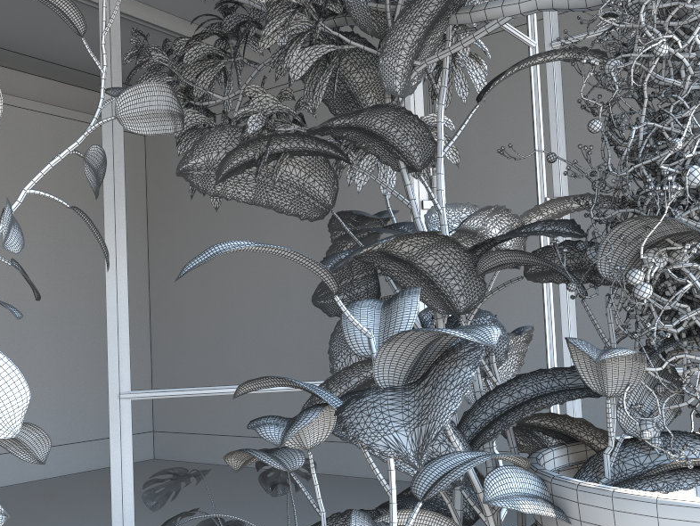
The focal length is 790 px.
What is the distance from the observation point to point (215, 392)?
189cm

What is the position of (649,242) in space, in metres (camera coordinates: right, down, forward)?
(0.36, -0.02, 0.97)

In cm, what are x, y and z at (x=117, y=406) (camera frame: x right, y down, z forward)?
(-55, 34, 184)

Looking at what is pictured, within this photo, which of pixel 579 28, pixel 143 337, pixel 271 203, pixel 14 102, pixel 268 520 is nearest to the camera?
pixel 271 203

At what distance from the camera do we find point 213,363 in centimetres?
843

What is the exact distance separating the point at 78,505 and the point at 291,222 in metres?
3.29

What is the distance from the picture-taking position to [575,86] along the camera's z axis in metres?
6.28

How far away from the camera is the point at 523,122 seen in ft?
21.4

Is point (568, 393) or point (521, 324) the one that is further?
point (521, 324)

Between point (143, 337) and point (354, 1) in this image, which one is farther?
point (143, 337)

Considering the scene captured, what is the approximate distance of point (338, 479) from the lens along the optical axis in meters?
7.18

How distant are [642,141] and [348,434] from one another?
22.7 inches

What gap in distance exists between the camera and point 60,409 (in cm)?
797

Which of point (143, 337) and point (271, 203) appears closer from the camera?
point (271, 203)

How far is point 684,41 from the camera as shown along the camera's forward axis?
1.01 metres

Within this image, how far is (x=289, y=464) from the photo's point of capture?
1.01 meters

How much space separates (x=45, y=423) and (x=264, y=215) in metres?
3.06

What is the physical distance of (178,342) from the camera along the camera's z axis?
28.7 ft

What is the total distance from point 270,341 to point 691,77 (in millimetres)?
7113

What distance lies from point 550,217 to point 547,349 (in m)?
1.15

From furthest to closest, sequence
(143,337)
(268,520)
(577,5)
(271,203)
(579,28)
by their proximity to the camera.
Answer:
(143,337)
(579,28)
(268,520)
(271,203)
(577,5)

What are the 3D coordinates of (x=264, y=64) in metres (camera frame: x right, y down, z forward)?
(-0.18, -0.41, 1.63)

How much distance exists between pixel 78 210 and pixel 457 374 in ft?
2.08
